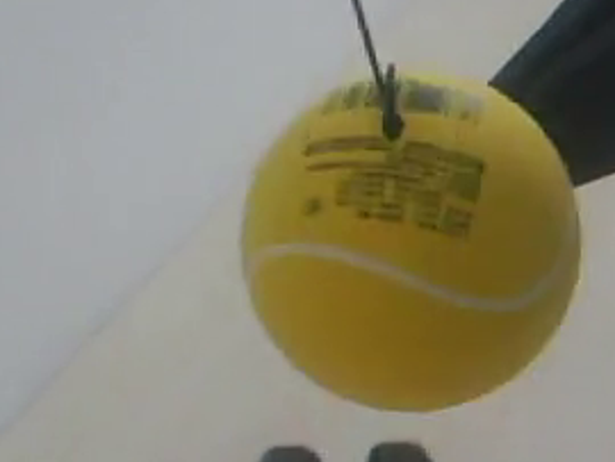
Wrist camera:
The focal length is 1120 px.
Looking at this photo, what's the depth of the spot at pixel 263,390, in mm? 509 millimeters
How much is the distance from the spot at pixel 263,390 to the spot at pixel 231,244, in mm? 147 millimeters
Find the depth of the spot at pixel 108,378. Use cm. 56.3 centimeters
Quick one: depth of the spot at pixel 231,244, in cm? 63.9 centimeters
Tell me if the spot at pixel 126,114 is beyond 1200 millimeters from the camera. no
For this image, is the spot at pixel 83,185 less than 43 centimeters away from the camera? no
